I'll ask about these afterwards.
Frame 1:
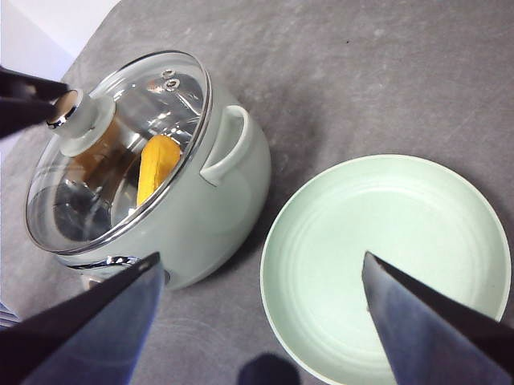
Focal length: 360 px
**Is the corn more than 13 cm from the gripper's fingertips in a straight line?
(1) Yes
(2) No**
1

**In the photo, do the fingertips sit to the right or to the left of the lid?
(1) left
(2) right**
2

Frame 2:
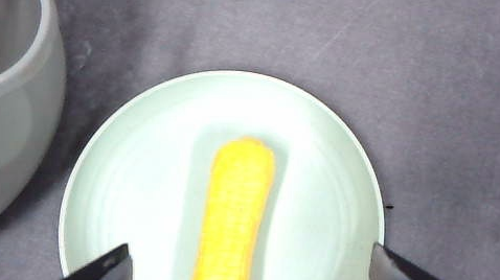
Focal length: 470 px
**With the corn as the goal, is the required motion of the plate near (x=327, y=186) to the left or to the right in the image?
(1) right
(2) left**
2

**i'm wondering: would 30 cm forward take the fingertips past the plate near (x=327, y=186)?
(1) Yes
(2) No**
1

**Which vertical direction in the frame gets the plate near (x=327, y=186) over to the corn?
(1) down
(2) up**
1

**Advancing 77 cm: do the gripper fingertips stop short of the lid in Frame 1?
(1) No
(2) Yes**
1

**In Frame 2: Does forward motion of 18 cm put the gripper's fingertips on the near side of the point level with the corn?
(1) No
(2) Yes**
1

